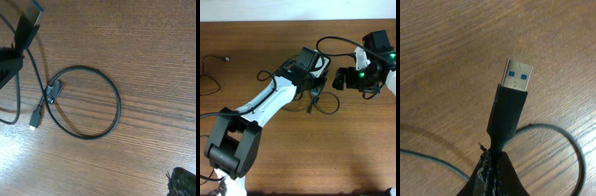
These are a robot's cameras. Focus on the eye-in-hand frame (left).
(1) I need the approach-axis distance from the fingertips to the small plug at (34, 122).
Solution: Around 172mm.
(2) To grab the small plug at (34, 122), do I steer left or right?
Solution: Left.
